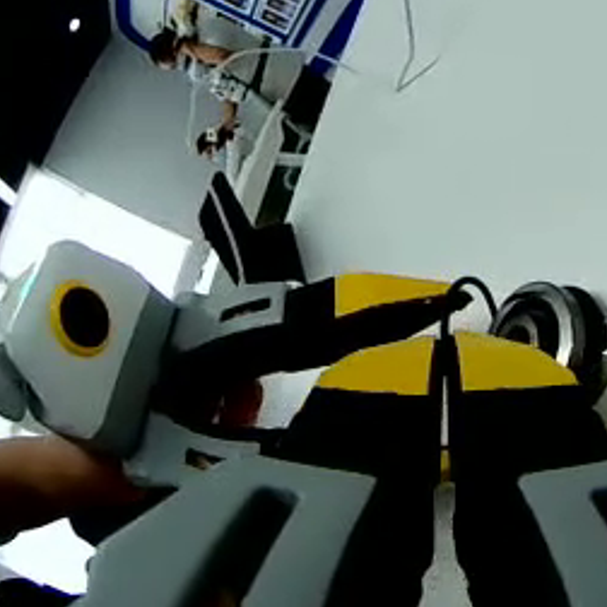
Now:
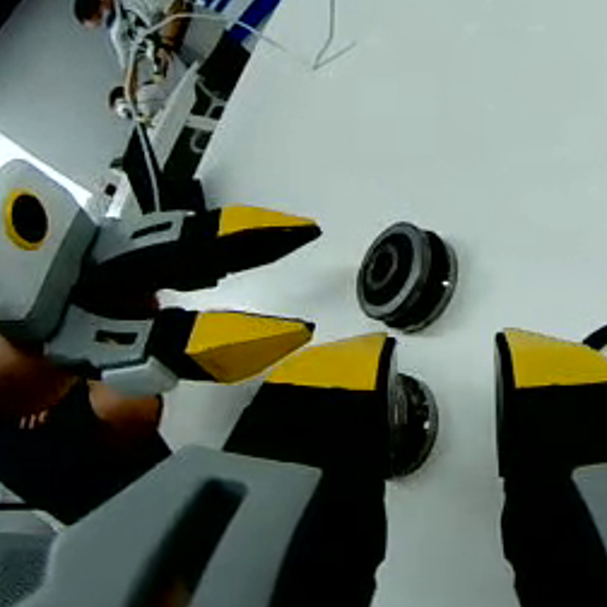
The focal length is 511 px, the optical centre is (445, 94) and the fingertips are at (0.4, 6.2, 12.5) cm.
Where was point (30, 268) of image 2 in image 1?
[92, 379]
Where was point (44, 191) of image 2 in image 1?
[103, 279]
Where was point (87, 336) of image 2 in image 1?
[176, 454]
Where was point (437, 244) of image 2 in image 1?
[587, 306]
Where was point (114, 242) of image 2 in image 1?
[200, 325]
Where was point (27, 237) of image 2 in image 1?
[83, 341]
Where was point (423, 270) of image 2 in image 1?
[576, 342]
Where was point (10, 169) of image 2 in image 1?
[59, 257]
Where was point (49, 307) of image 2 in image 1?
[121, 423]
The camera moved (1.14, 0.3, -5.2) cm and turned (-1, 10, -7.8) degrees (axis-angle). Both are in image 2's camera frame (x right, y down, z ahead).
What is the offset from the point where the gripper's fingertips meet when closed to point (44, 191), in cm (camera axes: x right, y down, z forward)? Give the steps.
Same point in image 1: (103, 279)
Lens distortion: too large to triangulate
Depth by eye ≈ 17.9 cm
Right of the camera ≈ -18.5 cm
Down from the camera ≈ 4.5 cm
Offset = (right, down, depth) - fingertips = (-18.5, 4.5, 17.9) - (0.4, 6.2, 12.5) = (-18.9, -1.7, 5.4) cm
Is that point where the fingertips would close? no
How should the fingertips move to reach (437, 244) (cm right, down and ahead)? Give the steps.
Same point in image 1: (587, 306)
Lens distortion: too large to triangulate
Depth by eye ≈ 19.0 cm
Right of the camera = (x - centre x) * depth / focal length = (437 - 445) * 19.0 / 511 = -0.3 cm
Down from the camera = (y - centre y) * depth / focal length = (244 - 94) * 19.0 / 511 = 5.6 cm
Offset = (right, down, depth) - fingertips = (-0.3, 5.6, 19.0) - (0.4, 6.2, 12.5) = (-0.7, -0.6, 6.5) cm
Is that point where the fingertips would close? no
